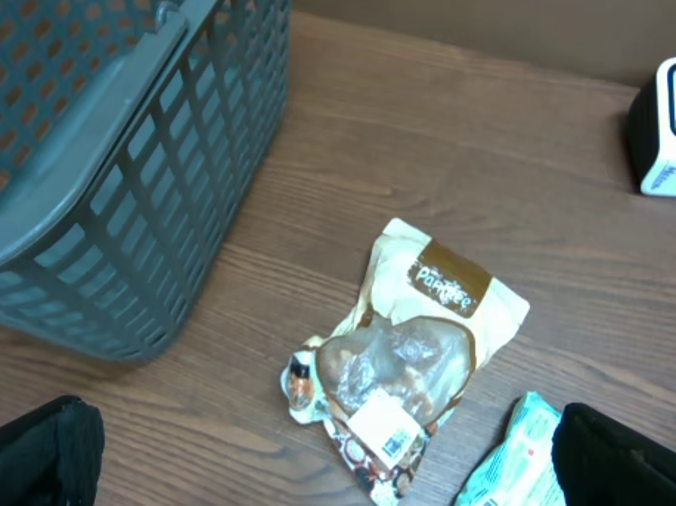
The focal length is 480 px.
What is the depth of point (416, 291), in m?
0.435
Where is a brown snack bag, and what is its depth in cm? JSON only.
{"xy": [375, 379], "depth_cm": 38.8}
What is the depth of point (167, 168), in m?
0.297
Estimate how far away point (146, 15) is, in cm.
54.2
